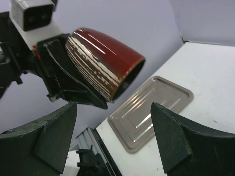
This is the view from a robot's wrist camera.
The photo places the mug at x=107, y=62 at a depth of 15.3 centimeters.
